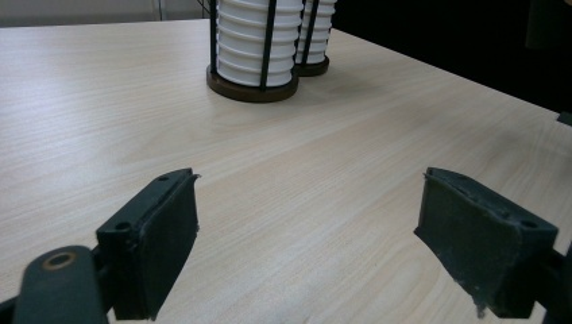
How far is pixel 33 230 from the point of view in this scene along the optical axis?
157 millimetres

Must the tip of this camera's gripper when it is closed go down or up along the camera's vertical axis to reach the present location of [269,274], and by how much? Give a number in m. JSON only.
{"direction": "down", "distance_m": 0.052}

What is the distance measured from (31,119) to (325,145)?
0.244m

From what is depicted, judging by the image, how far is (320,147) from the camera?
0.851 feet

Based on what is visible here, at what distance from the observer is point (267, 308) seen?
14.1cm

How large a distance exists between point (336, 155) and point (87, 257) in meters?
0.211

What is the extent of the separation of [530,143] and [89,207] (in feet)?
1.363

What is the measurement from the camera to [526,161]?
0.945 ft

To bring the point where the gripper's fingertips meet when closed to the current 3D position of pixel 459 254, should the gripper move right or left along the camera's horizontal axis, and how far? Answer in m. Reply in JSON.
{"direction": "right", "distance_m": 0.039}

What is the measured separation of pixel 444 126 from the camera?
0.327 metres

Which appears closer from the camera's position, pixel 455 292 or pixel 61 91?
pixel 455 292

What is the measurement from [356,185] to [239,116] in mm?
130

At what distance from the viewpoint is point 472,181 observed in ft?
0.281

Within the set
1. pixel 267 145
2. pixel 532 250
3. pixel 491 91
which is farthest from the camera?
pixel 491 91

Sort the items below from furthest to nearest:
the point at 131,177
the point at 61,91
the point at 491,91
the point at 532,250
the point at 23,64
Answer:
the point at 491,91
the point at 23,64
the point at 61,91
the point at 131,177
the point at 532,250

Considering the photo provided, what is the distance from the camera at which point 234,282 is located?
149mm

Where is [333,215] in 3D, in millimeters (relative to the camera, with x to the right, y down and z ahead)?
(32, 36, 197)

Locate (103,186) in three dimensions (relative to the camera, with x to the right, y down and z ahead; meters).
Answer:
(-0.118, 0.016, 0.188)

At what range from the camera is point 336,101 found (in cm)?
33.8

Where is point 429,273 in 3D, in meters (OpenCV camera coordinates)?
(0.084, 0.065, 0.170)

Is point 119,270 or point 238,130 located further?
point 238,130

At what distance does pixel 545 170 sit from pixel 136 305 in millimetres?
355

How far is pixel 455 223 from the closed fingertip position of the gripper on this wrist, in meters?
0.050

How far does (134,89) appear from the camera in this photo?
0.973 ft

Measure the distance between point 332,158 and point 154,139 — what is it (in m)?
0.146

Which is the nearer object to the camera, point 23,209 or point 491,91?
point 23,209

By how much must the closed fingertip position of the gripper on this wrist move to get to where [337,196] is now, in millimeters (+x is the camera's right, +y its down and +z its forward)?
(28, 17, 98)
